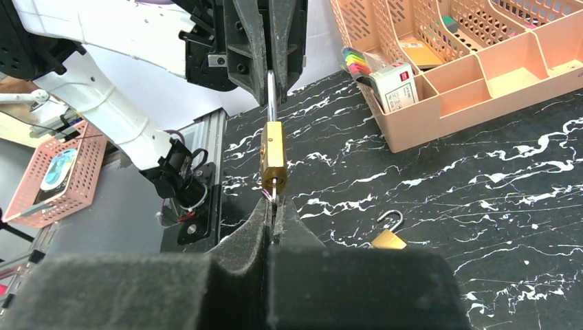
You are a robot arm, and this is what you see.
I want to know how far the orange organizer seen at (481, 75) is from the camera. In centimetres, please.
45.3 cm
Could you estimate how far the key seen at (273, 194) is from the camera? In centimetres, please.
13.8 cm
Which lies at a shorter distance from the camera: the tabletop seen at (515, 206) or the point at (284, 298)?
the point at (284, 298)
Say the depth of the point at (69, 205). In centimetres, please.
77.8 cm
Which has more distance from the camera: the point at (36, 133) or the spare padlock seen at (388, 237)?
the point at (36, 133)
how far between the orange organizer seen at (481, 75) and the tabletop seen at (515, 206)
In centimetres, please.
20.6 cm
